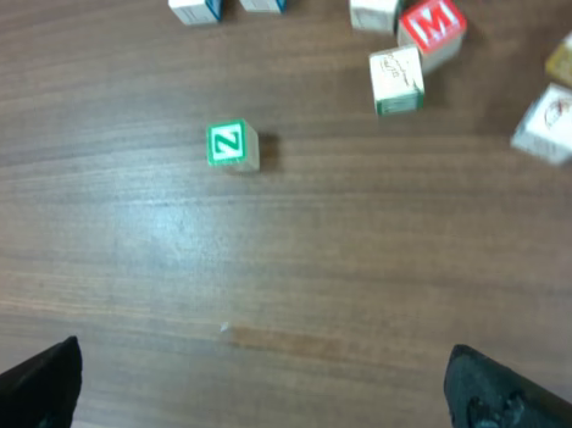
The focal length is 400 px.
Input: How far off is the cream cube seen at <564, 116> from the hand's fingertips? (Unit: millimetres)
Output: roughly 233 mm
